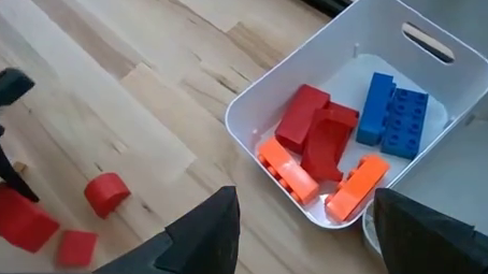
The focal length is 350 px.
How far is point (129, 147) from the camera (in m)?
0.382
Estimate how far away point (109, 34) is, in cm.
44.8
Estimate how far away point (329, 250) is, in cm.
31.7
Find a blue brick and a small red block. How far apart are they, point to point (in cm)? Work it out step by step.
Blue brick: pixel (375, 107), depth ~ 32.6 cm
Small red block: pixel (105, 192), depth ~ 34.3 cm
Difference in the image plane ~ 27.4 cm
Depth difference = 34.3 - 32.6 = 1.7 cm
Straight-line distance = sqrt(difference in the image plane**2 + depth difference**2) = sqrt(27.4**2 + 1.7**2) = 27.5 cm
